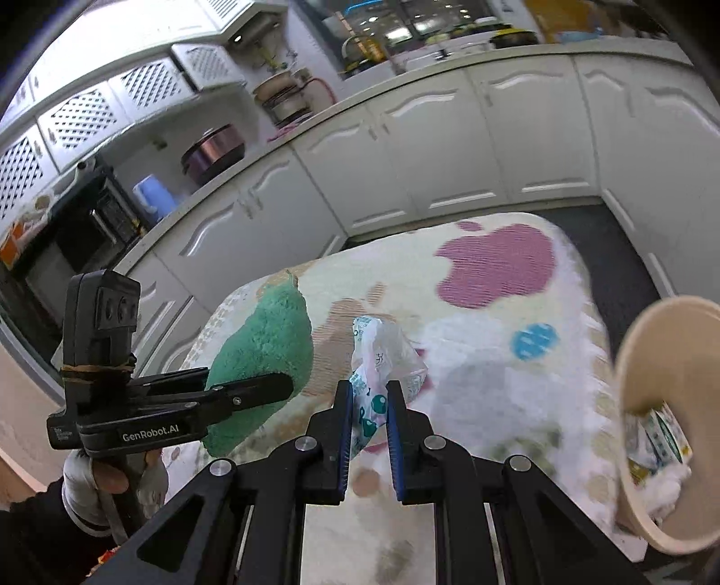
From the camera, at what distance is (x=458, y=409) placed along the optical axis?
16.5 centimetres

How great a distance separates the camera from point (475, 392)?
167mm

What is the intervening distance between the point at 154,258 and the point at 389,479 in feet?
2.946

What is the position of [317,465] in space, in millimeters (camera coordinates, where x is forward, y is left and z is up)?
(72, 13, -43)

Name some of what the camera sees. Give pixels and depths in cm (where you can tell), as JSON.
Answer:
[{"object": "beige bin", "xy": [648, 360]}, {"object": "crumpled plastic wrapper", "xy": [383, 356], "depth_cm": 11.6}]

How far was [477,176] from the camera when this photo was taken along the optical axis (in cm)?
104.1

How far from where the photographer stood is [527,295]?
0.194 metres

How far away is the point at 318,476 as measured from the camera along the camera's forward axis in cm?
6.8

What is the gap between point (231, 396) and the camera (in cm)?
13.9

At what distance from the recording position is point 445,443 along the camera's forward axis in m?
0.077

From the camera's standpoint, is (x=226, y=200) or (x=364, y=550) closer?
(x=364, y=550)

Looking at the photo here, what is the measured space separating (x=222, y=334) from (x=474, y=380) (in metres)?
0.399

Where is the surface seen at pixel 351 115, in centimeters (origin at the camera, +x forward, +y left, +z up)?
(98.8, 4.8, 90.3)

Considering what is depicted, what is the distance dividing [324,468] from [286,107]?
6.290ft

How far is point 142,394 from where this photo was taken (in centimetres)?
14.9

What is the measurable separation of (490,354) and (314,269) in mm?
292

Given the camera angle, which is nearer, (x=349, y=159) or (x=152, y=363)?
(x=152, y=363)

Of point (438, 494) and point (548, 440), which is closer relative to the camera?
point (438, 494)
